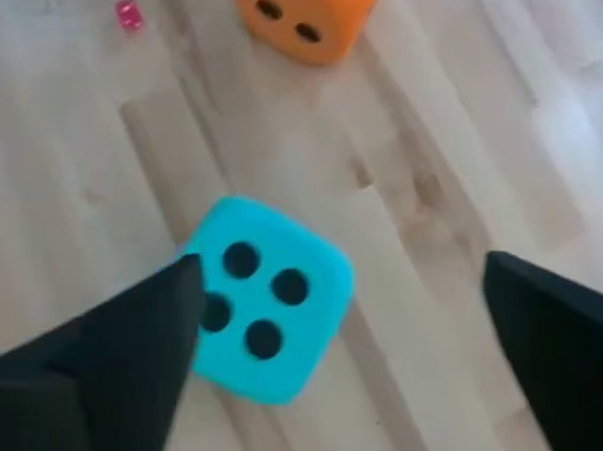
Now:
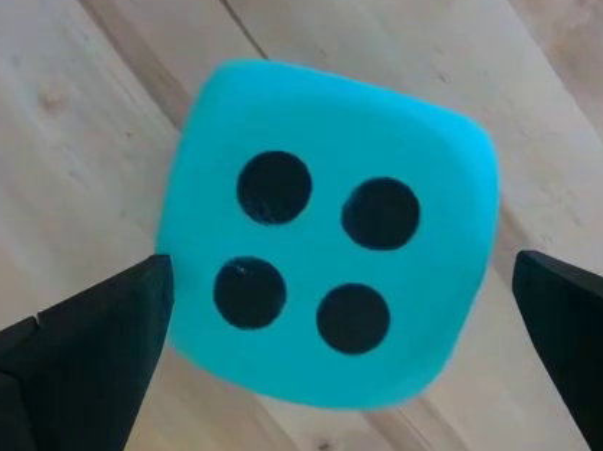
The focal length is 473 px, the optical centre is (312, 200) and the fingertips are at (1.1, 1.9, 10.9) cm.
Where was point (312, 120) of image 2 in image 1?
[268, 232]
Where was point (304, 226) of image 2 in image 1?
[250, 283]
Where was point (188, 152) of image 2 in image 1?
[201, 232]
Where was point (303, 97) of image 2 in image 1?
[266, 220]
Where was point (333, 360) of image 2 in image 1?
[249, 361]
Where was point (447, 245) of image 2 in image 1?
[320, 310]
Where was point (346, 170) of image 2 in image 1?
[278, 260]
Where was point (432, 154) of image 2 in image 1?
[320, 262]
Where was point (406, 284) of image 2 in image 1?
[295, 326]
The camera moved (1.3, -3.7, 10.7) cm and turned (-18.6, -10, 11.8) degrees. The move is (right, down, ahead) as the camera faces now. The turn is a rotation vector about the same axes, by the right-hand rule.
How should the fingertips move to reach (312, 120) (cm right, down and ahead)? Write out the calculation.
In image 1: (268, 232)
Lens distortion: small
Without the rotation = (268, 232) rotated by (18.6, 10, -11.8) degrees = (342, 76)
Shift in y = 76 − 120 = -44 px
Pixels from centre = 76 − 200 = -124 px
Depth = (focal length × move down − pixels from centre × move ahead) / shift = (473 × (-3.7) − (-124) × 10.7) / (-44) = (-1750.1 − (-1326.8)) / (-44) = -423.3 / (-44) = 9.6 cm
Right of the camera = (x − centre x) × depth / focal length = (312 − 312) × 9.6 / 473 = 0.0 cm
Down from the camera = (y − centre y) × depth / focal length = (120 − 200) × 9.6 / 473 = -1.6 cm
Offset = (right, down, depth) − fingertips = (0.0, -1.6, 9.6) − (1.1, 1.9, 10.9) = (-1.1, -3.5, -1.3) cm
Would the fingertips close on that exact spot? no
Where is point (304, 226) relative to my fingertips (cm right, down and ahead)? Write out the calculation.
In image 1: (250, 283)
Lens distortion: small
Without the rotation = (250, 283) rotated by (18.6, 10, -11.8) degrees = (335, 131)
Shift in y = 131 − 226 = -95 px
Pixels from centre = 131 − 200 = -69 px
Depth = (focal length × move down − pixels from centre × move ahead) / shift = (473 × (-3.7) − (-69) × 10.7) / (-95) = (-1750.1 − (-738.3)) / (-95) = -1011.8 / (-95) = 10.7 cm
Right of the camera = (x − centre x) × depth / focal length = (304 − 312) × 10.7 / 473 = -0.2 cm
Down from the camera = (y − centre y) × depth / focal length = (226 − 200) × 10.7 / 473 = 0.6 cm
Offset = (right, down, depth) − fingertips = (-0.2, 0.6, 10.7) − (1.1, 1.9, 10.9) = (-1.3, -1.3, -0.2) cm
Would the fingertips close on that exact spot? maybe
